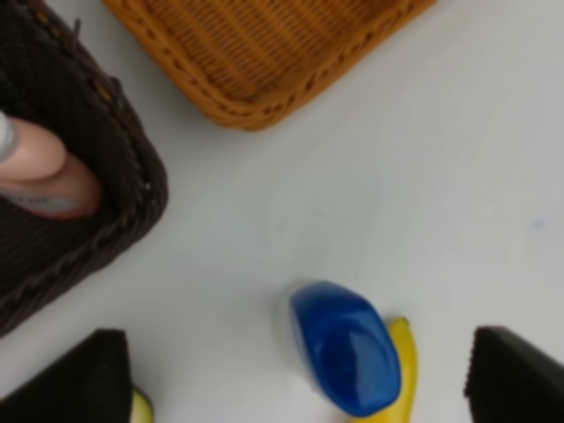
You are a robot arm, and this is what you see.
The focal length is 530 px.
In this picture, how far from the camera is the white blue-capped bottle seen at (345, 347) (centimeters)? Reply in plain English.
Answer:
From the viewpoint of this photo, the white blue-capped bottle seen at (345, 347) is 21.4 centimetres away.
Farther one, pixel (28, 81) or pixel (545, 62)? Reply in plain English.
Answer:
Ranking pixel (28, 81) and pixel (545, 62) by depth, the farther comes out as pixel (545, 62).
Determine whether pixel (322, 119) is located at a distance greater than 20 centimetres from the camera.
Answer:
Yep
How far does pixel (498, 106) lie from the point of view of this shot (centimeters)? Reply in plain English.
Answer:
Pixel (498, 106) sits 41.1 centimetres from the camera.
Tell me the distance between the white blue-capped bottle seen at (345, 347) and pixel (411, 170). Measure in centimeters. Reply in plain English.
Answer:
Straight-line distance, the white blue-capped bottle seen at (345, 347) to pixel (411, 170): 21.0 centimetres.
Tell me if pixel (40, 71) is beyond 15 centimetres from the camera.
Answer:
Yep
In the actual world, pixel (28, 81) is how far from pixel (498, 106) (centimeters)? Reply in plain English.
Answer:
Measured in 3D, the distance from pixel (28, 81) to pixel (498, 106) is 33.3 centimetres.
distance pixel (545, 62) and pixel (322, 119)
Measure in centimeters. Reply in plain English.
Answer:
The straight-line distance between pixel (545, 62) and pixel (322, 119) is 18.4 centimetres.
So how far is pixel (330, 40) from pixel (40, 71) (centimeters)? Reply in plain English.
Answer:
The distance from pixel (330, 40) to pixel (40, 71) is 20.0 centimetres.
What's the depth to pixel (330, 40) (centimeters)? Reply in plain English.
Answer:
Relative to the camera, pixel (330, 40) sits at a depth of 39.9 centimetres.
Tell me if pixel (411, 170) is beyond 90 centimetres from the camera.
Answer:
Nope
